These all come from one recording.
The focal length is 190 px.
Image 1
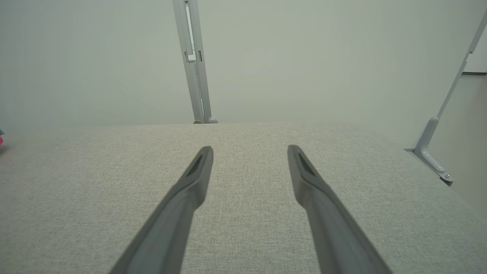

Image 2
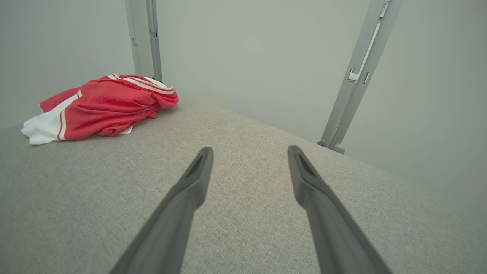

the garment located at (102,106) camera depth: 341 millimetres
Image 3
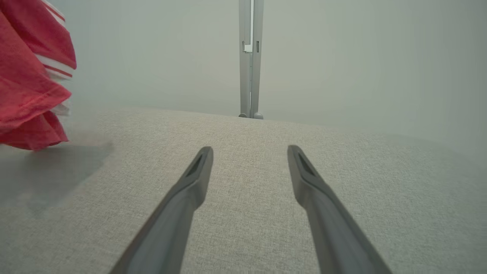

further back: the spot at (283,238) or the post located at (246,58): The post located at (246,58)
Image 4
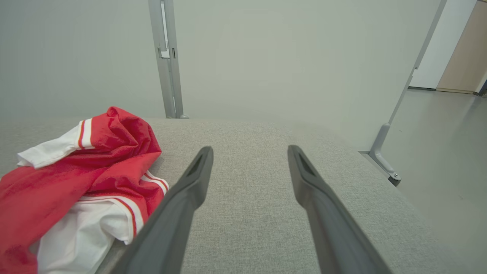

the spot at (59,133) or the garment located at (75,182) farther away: The spot at (59,133)
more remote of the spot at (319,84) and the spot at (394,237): The spot at (319,84)
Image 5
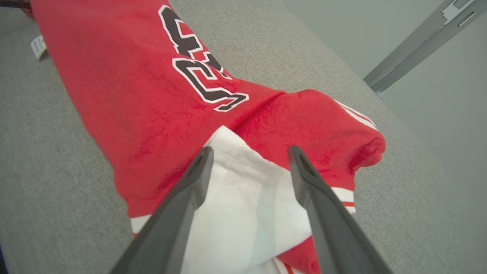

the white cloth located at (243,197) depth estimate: 118 millimetres
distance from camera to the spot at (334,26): 593 millimetres
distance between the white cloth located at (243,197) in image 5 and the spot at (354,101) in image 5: 242 millimetres
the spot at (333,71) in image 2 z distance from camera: 612 millimetres
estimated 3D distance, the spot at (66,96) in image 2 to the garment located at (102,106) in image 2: 188 millimetres
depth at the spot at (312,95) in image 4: 810 millimetres
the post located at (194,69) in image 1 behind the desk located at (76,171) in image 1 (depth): 396 millimetres
